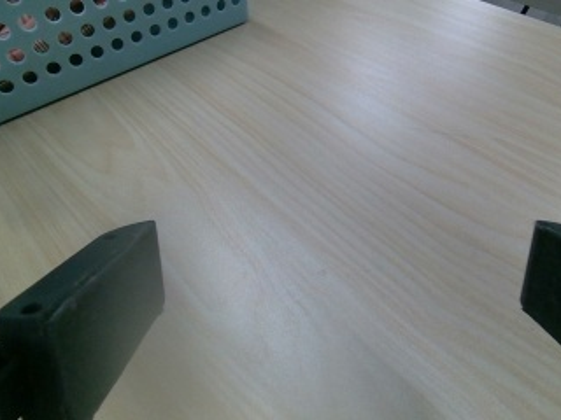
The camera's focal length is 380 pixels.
**Give me the direct distance from the point at (400, 21) to the point at (481, 209). (Unit: millimeters) Number only.**
213

**Where along the depth axis is the point at (34, 56), counting from the camera in millimeters? Number only.**
250

**Give me the range from the camera to the point at (481, 209). (Unit: millimeters) Number only.**
193

**distance from camera to the point at (454, 314) in millimeters? Number only.**
159

**When you look at this photo, can you tell me which of the two, the point at (258, 340) or the point at (333, 56), is positioned farther away from the camera that took it?**
point at (333, 56)

**Guess how far the point at (400, 21) is from the lens. (Unit: millimeters) Number only.**
327

